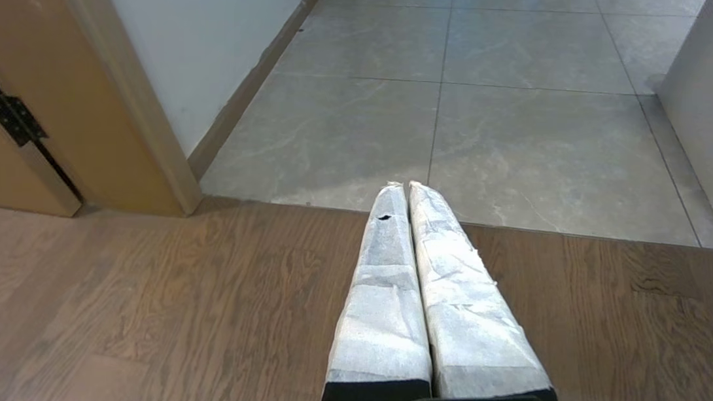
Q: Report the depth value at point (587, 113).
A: 50.4 in.
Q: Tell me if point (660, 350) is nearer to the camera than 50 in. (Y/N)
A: Y.
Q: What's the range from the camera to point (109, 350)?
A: 32.4 in.
